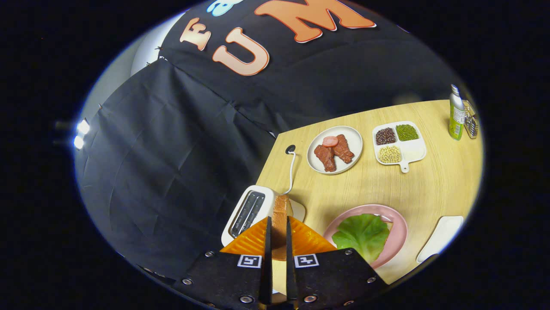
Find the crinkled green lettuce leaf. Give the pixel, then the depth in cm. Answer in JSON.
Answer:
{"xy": [363, 234], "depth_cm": 22.0}

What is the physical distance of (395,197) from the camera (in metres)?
0.24

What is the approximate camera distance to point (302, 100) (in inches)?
27.19

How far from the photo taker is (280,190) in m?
0.54

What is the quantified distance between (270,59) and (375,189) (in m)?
0.70

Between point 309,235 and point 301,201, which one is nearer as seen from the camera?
point 309,235

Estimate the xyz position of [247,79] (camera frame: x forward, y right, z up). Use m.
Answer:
(0.672, -0.183, 0.534)

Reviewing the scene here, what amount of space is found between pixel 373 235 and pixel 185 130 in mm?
1073

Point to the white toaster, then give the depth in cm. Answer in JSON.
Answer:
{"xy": [247, 213], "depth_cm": 31.6}

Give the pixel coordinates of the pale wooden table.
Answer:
(429, 189)

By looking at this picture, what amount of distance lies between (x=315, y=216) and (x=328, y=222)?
0.149 feet

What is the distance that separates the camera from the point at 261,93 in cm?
76.5

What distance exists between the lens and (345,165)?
0.40 meters

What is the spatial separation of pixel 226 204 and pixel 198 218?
235 millimetres

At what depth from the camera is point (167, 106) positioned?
2.233 ft

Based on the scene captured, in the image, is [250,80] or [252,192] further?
[250,80]

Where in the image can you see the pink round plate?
(397, 239)

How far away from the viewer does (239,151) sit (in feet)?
3.34

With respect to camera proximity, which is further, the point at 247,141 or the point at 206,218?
the point at 247,141

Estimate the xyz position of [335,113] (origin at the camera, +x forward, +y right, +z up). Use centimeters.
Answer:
(66.2, 29.8, 28.6)

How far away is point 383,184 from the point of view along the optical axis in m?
0.28

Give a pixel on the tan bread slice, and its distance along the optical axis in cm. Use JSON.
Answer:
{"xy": [280, 215], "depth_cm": 13.9}
